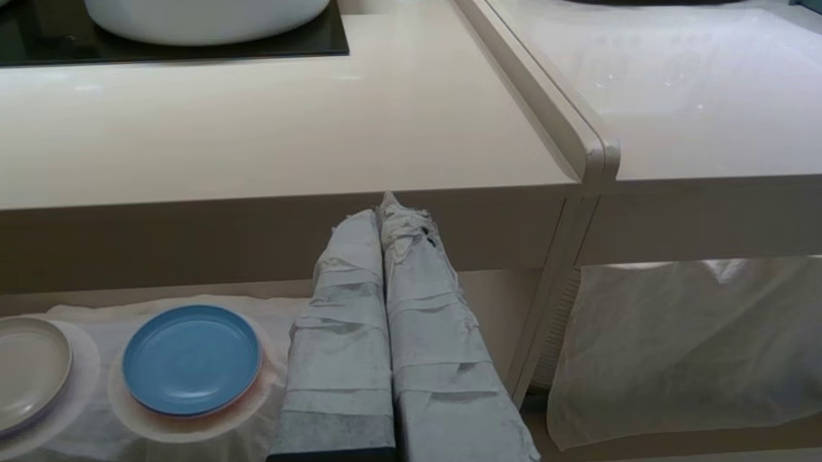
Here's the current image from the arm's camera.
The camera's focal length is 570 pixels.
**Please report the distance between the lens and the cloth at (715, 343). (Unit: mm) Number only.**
788

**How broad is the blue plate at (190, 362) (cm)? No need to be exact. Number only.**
19

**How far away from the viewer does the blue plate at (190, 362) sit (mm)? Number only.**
832

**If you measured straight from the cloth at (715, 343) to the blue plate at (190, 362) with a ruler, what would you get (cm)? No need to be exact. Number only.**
74

